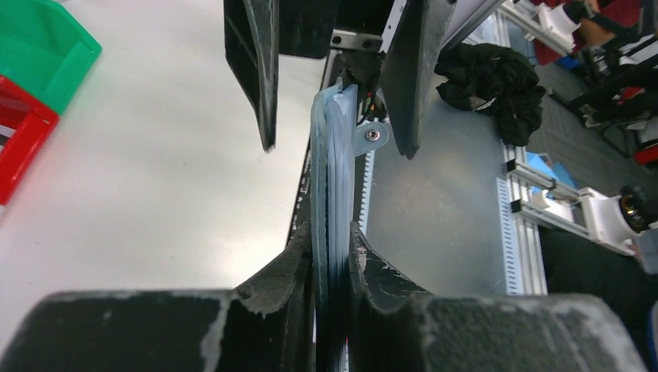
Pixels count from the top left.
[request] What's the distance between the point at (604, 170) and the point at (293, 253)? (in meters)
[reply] 3.92 m
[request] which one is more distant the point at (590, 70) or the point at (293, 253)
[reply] The point at (590, 70)
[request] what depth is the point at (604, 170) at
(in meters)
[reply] 3.10 m
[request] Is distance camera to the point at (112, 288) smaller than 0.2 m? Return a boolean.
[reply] False
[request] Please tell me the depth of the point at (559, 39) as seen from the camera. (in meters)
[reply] 1.25 m
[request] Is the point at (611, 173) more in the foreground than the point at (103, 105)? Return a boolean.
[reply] False
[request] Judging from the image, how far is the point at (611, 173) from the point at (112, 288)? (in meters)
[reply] 4.01 m
